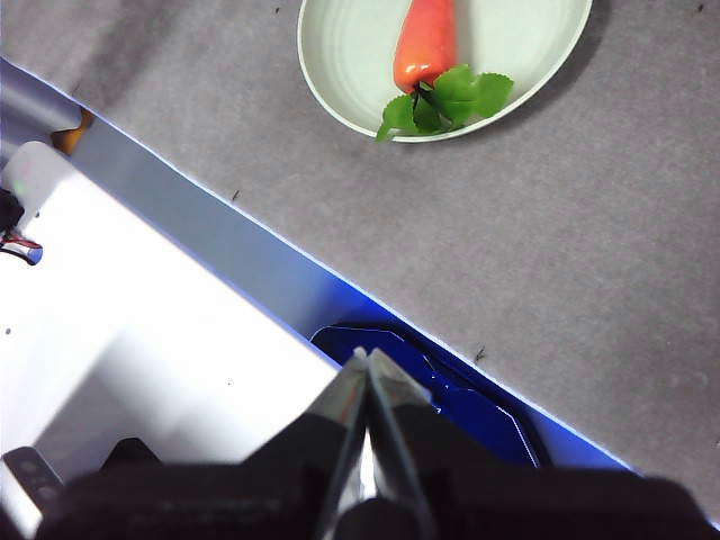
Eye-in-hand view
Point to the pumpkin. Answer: I'd need a view that shows the pumpkin, and this one doesn't.
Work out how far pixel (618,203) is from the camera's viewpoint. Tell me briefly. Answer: Pixel (618,203) sits about 0.303 m away.
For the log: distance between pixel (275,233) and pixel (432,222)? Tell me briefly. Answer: About 0.120 m.
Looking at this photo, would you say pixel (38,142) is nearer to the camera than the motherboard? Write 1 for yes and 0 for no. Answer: This photo doesn't show any motherboard.
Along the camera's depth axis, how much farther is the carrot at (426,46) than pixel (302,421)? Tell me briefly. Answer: Around 0.234 m, I think.
